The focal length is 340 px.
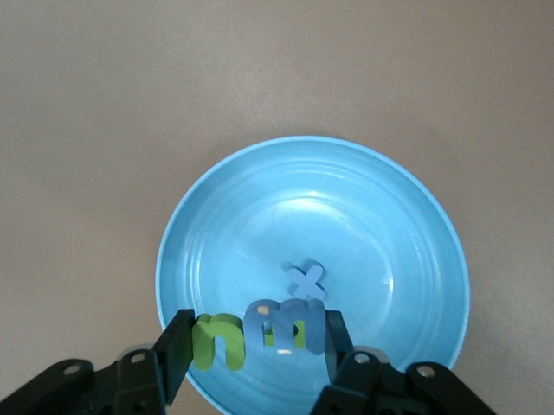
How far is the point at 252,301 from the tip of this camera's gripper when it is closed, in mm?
76

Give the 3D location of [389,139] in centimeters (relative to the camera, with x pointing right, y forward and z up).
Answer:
(7.3, 22.4, 4.8)

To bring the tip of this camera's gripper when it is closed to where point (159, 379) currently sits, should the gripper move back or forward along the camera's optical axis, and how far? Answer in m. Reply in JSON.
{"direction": "back", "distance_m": 0.066}

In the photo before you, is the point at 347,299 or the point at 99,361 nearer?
the point at 347,299

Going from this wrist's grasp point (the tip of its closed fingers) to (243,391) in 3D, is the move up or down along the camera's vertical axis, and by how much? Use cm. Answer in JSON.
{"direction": "down", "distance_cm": 6.5}

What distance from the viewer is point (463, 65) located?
21.5cm

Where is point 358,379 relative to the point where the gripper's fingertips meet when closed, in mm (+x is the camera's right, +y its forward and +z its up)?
(34, -63, 11)

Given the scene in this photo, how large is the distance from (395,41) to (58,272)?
0.995ft

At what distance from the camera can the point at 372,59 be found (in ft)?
0.730

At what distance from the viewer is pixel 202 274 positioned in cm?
24.1

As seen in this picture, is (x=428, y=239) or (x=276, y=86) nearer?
(x=428, y=239)

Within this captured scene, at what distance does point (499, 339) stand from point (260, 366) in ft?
0.531

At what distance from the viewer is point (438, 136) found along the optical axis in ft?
0.720

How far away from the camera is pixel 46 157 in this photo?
0.858 feet

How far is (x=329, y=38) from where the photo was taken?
0.226 meters

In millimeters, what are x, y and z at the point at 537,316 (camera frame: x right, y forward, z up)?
(168, 217, -69)

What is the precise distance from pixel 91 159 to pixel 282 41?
0.168m

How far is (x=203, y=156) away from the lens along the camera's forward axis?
244mm

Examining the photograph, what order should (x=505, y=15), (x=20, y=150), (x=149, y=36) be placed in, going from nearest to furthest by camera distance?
(x=505, y=15) < (x=149, y=36) < (x=20, y=150)

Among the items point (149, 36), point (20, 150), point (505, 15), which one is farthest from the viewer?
point (20, 150)

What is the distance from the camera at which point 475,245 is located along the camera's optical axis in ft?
0.722

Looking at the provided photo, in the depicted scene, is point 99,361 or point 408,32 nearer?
point 408,32

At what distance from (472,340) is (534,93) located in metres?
0.165

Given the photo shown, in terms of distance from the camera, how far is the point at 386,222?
0.221 meters

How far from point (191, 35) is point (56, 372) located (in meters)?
0.223

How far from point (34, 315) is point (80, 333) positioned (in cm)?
4.3

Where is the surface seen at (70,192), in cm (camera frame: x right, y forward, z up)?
(-16.4, 26.0, 1.5)
